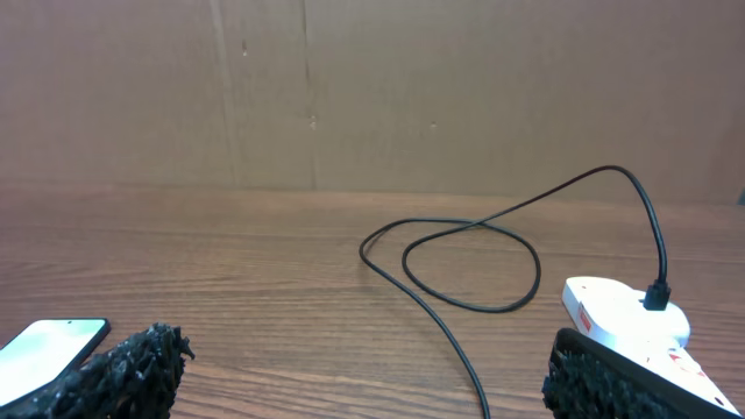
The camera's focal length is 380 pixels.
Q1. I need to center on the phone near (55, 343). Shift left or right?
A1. Should be left.

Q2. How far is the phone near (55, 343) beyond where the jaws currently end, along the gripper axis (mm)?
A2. That'd be 176mm.

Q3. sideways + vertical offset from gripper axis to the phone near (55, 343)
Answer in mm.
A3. Shift 278mm left and 175mm down.

